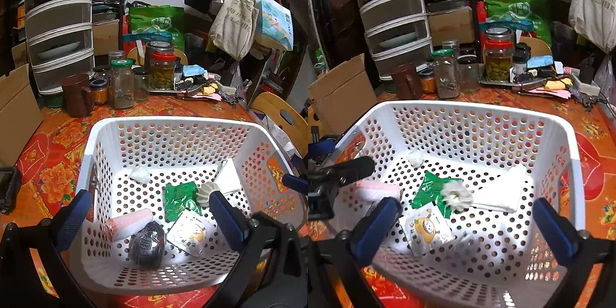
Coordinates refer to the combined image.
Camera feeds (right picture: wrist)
[INFO] width of the ribbed white toy @ 456,194 in scene: 3.7 centimetres
[INFO] depth to the green packet @ 431,189: 25.1 centimetres
